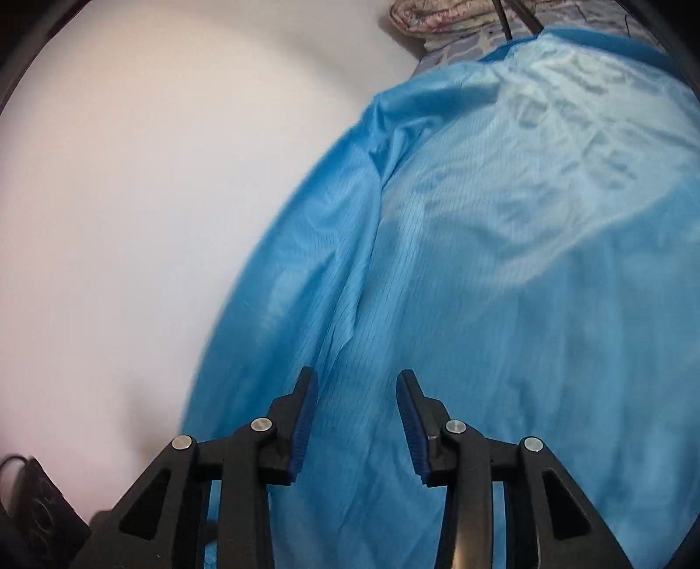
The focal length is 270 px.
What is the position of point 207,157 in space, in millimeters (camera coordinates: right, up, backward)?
(-227, 235, -348)

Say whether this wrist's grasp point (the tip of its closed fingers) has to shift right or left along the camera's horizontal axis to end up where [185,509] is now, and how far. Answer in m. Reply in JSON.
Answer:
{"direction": "left", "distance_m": 0.039}

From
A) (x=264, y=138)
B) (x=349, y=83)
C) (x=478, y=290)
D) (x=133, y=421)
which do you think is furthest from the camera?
(x=349, y=83)

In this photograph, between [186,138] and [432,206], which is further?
[186,138]

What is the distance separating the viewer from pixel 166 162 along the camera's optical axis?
30.6 centimetres

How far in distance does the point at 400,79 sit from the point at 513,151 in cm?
72.6

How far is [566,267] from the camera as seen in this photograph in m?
0.119

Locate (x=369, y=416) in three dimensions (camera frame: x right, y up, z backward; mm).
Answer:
(15, -82, -185)

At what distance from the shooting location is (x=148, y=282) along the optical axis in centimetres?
31.0

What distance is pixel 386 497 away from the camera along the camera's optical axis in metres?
0.143

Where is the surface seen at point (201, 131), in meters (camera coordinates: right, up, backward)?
(-0.243, 0.286, -0.334)

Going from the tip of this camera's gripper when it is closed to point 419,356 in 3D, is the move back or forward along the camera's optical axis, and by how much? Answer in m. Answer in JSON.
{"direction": "forward", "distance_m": 0.050}

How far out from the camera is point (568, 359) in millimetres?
104

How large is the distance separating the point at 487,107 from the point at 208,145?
1.372 feet

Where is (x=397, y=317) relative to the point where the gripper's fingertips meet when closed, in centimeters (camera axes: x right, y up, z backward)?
(3.8, 2.5, -8.0)

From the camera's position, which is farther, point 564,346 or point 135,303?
point 135,303

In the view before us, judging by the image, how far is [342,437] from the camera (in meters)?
0.189

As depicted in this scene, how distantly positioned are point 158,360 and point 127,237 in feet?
0.609

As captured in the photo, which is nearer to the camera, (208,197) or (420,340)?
(420,340)

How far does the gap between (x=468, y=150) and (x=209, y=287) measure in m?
0.390

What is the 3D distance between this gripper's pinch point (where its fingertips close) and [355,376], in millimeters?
82

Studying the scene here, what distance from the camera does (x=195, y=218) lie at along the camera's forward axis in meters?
0.349

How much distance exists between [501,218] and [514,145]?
3.86 inches

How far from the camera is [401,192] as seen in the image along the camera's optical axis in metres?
0.280

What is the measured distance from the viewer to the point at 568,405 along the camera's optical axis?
0.308ft

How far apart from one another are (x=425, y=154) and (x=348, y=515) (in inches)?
14.96

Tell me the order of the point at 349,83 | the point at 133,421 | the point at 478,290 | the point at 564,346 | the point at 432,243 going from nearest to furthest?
the point at 564,346
the point at 478,290
the point at 432,243
the point at 133,421
the point at 349,83
